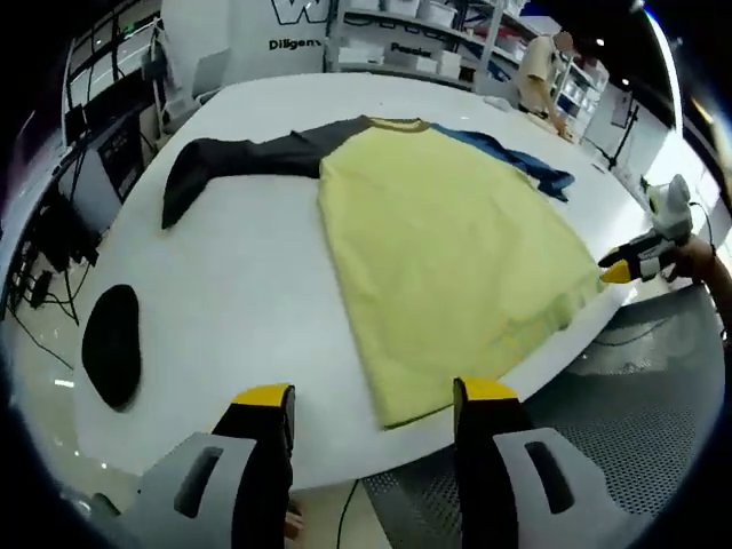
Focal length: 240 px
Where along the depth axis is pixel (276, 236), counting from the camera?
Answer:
0.195 metres.
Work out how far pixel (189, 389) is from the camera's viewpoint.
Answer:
0.113 metres.
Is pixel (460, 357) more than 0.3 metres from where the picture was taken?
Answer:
Nope.
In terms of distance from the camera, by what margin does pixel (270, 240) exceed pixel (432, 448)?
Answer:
0.076 metres.
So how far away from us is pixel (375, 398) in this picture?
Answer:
0.133 metres.
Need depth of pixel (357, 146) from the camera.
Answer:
0.300 metres.
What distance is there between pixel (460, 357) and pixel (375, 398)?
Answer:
0.064 metres.
